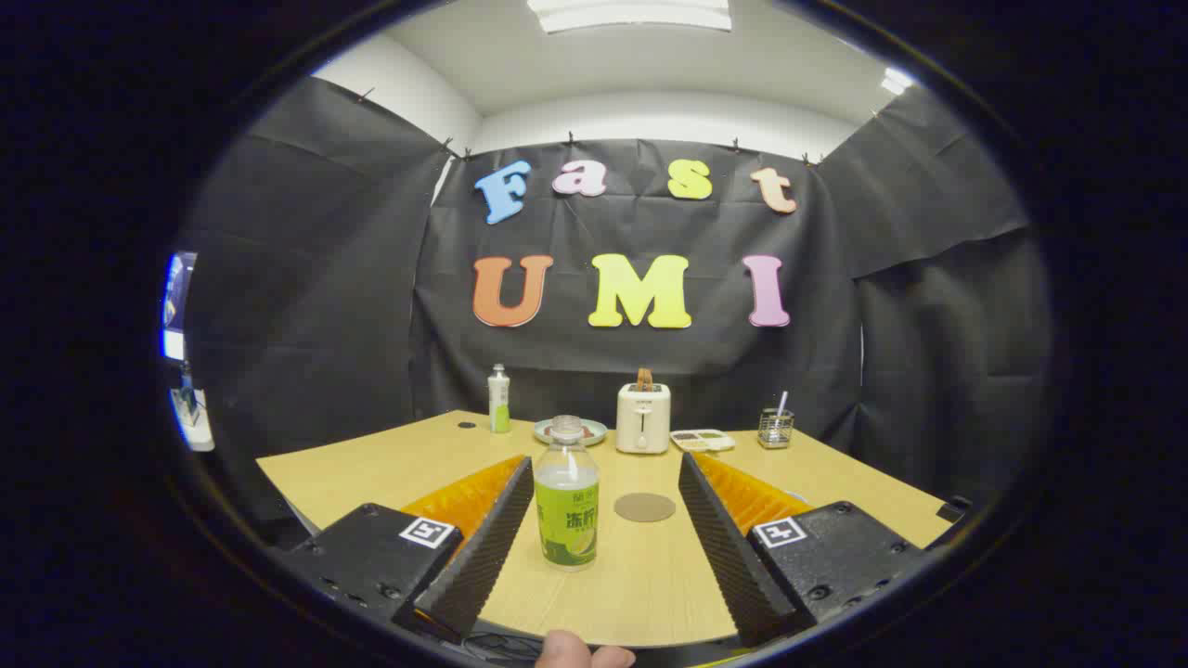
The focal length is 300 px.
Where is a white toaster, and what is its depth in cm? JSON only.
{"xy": [643, 419], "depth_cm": 63.1}
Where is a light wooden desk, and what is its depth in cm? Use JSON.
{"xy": [372, 468], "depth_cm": 36.7}
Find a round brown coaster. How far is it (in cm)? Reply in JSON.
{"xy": [644, 507], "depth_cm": 38.3}
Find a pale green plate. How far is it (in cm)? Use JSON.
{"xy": [597, 434], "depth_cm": 76.4}
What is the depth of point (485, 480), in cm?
11.5
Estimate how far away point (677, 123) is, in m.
1.05
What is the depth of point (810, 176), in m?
0.90
